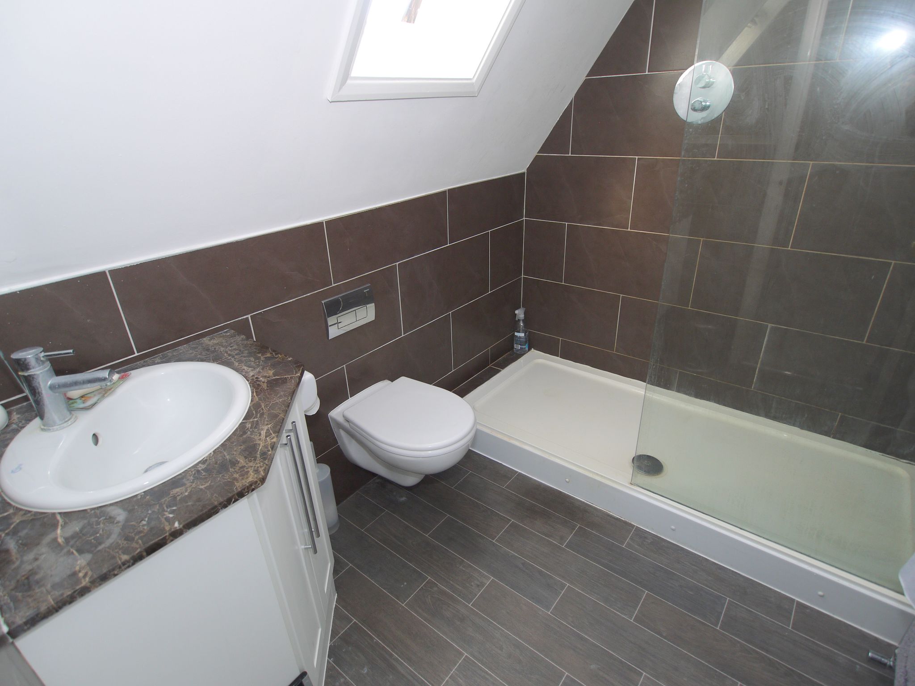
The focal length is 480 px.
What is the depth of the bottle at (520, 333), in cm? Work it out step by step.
Edges: (521, 307), (521, 354)
Real size ≈ 25.4 cm
Size in the image = 354 − 307 = 47 px
Depth = focal length × real size / size in the image = 480 × 25.4 / 47 = 259.4 cm
